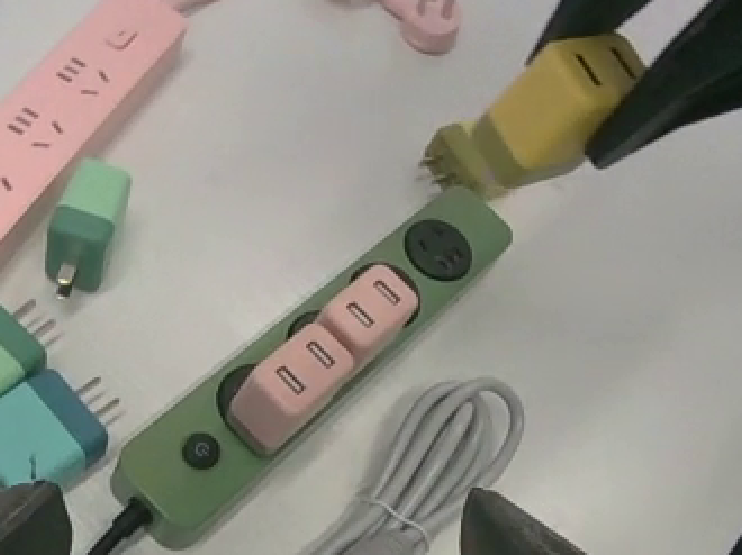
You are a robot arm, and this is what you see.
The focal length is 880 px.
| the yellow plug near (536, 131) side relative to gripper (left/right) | right |
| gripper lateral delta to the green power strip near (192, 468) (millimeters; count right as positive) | -37 |
